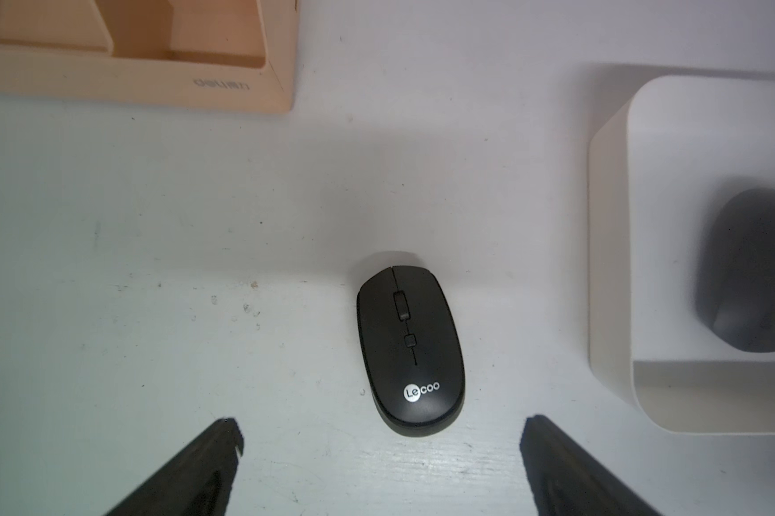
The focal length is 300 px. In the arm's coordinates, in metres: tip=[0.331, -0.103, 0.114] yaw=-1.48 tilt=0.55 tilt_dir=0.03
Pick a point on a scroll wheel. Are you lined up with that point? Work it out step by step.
Scroll wheel: at (401, 303)
Spot straight below the gripper: (378, 366)
Offset right in the image ≈ 0.014 m
Offset up in the image ≈ 0.034 m
Image right, in the arm's axes = (cos(yaw), sin(yaw)) = (cos(-1.48), sin(-1.48)) = (0.091, -0.996)
Image up, in the arm's axes = (-sin(yaw), cos(yaw)) = (0.996, 0.091)
Move = offset right × image right + offset up × image up = 0.014 × (0.091, -0.996) + 0.034 × (0.996, 0.091) = (0.035, -0.011) m
New position = tip + move = (0.331, -0.103) + (0.035, -0.011) = (0.366, -0.114) m
Length of the move = √(0.035² + (-0.011)²) = 0.037 m
Lined up (within 0.02 m)? 0.037 ≥ 0.02, so no
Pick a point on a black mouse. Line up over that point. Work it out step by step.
Black mouse: at (407, 329)
Spot straight below the gripper: (378, 366)
Offset right in the image ≈ 0.017 m
Offset up in the image ≈ 0.020 m
Image right, in the arm's axes = (cos(yaw), sin(yaw)) = (cos(-1.48), sin(-1.48)) = (0.091, -0.996)
Image up, in the arm's axes = (-sin(yaw), cos(yaw)) = (0.996, 0.091)
Move = offset right × image right + offset up × image up = 0.017 × (0.091, -0.996) + 0.020 × (0.996, 0.091) = (0.021, -0.015) m
New position = tip + move = (0.331, -0.103) + (0.021, -0.015) = (0.352, -0.118) m
Length of the move = √(0.021² + (-0.015)²) = 0.026 m
Lined up before moving (within 0.02 m)? 0.026 ≥ 0.02, so no
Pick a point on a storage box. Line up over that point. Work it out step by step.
Storage box: at (209, 54)
Spot straight below the gripper: (378, 366)
Offset right in the image ≈ -0.112 m
Offset up in the image ≈ 0.190 m
Image right, in the arm's axes = (cos(yaw), sin(yaw)) = (cos(-1.48), sin(-1.48)) = (0.091, -0.996)
Image up, in the arm's axes = (-sin(yaw), cos(yaw)) = (0.996, 0.091)
Move = offset right × image right + offset up × image up = -0.112 × (0.091, -0.996) + 0.190 × (0.996, 0.091) = (0.179, 0.129) m
New position = tip + move = (0.331, -0.103) + (0.179, 0.129) = (0.510, 0.026) m
Length of the move = √(0.179² + 0.129²) = 0.221 m
Lined up before moving (within 0.02 m)? 0.221 ≥ 0.02, so no
